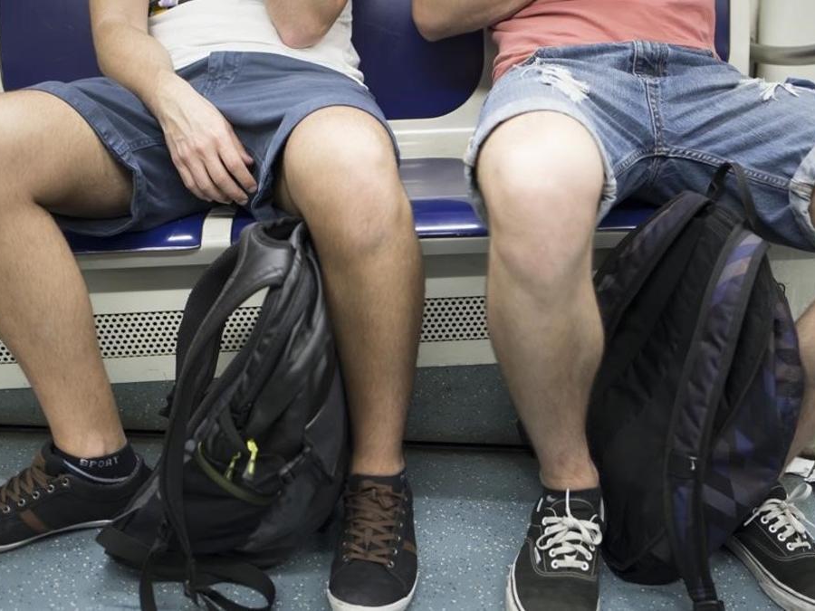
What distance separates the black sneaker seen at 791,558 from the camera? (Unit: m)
About 1.34 m from the camera.
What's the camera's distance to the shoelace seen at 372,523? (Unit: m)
The shoelace seen at 372,523 sits about 1.33 m away.
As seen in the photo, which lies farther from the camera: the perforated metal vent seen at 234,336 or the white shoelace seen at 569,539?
The perforated metal vent, I'd say.
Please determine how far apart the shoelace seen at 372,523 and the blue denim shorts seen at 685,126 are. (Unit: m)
They're about 0.61 m apart.
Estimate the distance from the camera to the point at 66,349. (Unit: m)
I'd say 1.36 m.
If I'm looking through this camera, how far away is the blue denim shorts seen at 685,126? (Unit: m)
1.37 m or so.
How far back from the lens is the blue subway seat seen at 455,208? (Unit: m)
1.45 m, roughly.
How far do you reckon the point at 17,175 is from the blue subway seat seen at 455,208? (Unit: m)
roughly 0.53 m
